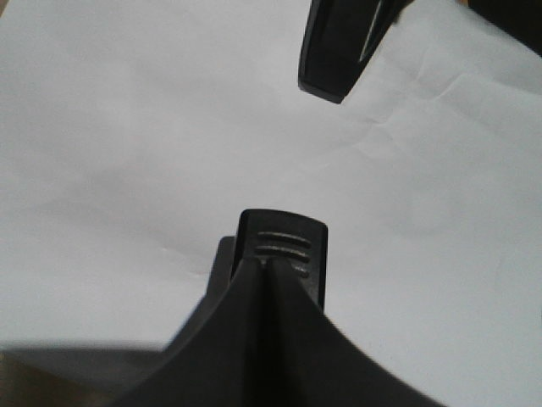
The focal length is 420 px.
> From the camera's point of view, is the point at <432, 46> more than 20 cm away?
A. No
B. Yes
B
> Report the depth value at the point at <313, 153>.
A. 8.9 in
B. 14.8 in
A
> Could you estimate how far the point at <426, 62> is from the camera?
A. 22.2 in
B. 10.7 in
B
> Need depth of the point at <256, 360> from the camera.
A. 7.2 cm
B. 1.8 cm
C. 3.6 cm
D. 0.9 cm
A
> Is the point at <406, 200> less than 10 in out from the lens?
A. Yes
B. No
A
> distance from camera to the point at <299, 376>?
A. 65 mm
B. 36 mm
A
